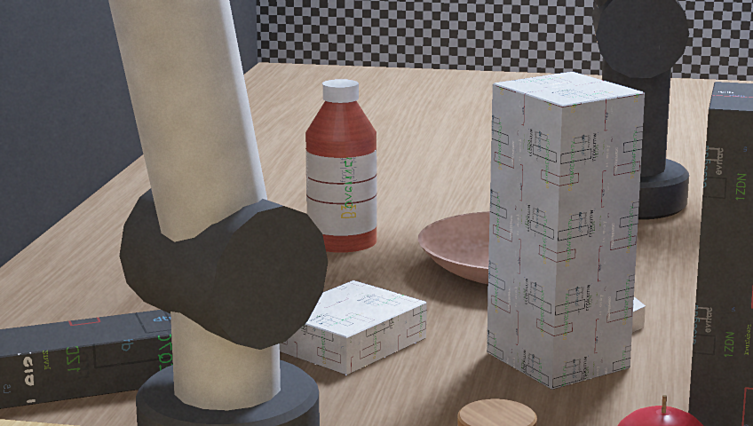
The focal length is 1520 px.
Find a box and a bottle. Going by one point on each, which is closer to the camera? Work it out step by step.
Box: at (563, 225), depth ~ 97.4 cm
Bottle: at (342, 169), depth ~ 125.2 cm
Depths: 97.4 < 125.2
Closer to the camera: box
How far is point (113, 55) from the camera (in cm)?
147.5
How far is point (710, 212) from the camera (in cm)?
87.0
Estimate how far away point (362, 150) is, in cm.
125.4
